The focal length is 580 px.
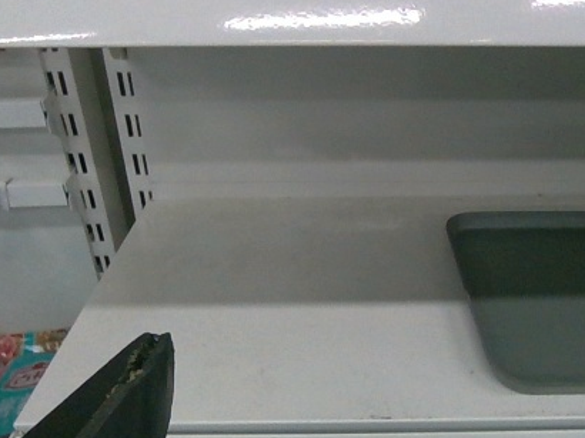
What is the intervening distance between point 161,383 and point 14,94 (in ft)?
2.072

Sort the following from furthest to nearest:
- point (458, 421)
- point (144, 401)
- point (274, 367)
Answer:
point (274, 367)
point (458, 421)
point (144, 401)

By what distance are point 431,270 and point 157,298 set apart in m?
0.259

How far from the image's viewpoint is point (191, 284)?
22.11 inches

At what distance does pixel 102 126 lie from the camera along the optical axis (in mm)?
689

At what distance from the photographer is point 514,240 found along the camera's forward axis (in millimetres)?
586

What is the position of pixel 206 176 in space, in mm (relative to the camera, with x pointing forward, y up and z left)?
(695, 51, 100)

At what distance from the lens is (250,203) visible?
0.691 metres

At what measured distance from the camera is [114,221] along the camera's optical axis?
2.442 feet

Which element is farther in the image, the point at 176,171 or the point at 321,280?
the point at 176,171

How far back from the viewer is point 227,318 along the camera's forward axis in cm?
51.3

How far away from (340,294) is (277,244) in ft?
0.364

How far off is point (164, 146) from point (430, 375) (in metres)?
0.404

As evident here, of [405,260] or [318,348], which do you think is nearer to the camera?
[318,348]

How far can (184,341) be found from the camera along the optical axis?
0.489m

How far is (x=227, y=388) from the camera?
43.9cm

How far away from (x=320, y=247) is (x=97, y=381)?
1.708ft

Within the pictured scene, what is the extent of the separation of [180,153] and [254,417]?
1.179 feet

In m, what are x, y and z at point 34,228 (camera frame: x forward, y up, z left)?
(0.733, -0.012, 0.310)

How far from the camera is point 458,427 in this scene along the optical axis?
0.395m

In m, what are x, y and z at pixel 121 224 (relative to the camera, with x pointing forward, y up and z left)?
(0.752, -0.007, 0.212)

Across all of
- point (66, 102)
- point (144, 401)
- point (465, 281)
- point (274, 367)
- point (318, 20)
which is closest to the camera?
point (144, 401)
